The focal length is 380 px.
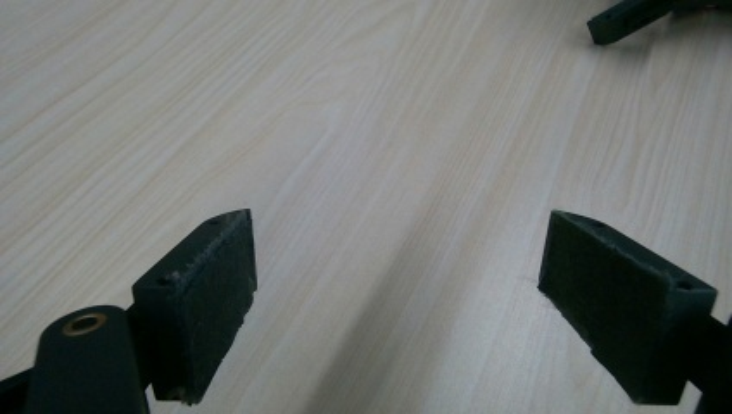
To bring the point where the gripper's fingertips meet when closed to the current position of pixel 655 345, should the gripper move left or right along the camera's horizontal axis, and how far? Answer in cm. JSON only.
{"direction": "right", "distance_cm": 4.1}

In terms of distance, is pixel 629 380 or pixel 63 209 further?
pixel 63 209

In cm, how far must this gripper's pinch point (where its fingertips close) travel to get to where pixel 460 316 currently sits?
7.7

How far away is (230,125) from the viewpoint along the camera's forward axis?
0.684 feet

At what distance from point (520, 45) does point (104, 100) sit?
0.26m

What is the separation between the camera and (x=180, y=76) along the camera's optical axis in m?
0.22

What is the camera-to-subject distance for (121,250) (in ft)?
0.57

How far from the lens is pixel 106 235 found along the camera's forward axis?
0.18 meters

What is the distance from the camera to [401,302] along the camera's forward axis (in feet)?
0.56

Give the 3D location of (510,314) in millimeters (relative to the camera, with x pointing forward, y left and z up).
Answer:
(170, -66, -49)

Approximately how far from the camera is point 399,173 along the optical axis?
20.1 centimetres

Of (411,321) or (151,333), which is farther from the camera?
(411,321)

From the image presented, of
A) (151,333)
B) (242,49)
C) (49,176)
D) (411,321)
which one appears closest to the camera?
(151,333)

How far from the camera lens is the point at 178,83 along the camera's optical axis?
0.22 meters

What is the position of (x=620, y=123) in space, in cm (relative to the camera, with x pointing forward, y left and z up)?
(22.6, -15.5, 5.1)

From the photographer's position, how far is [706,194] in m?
0.21

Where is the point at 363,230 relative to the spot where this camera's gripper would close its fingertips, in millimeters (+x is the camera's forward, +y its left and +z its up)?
(71, 11, -4)

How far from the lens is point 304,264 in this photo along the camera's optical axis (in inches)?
6.91

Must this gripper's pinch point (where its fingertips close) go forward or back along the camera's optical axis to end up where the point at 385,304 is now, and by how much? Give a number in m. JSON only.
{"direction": "forward", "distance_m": 0.056}

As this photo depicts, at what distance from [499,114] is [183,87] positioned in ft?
0.62

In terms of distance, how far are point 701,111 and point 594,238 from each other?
235mm

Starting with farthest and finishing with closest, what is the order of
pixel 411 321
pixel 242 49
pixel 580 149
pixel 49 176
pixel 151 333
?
pixel 242 49 > pixel 580 149 > pixel 49 176 > pixel 411 321 > pixel 151 333

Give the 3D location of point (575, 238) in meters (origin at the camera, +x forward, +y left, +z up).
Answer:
(0.084, -0.047, -0.007)

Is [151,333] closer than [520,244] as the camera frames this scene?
Yes

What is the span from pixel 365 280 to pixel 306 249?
32 millimetres

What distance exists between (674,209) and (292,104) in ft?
0.72

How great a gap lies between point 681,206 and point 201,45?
29.5 cm
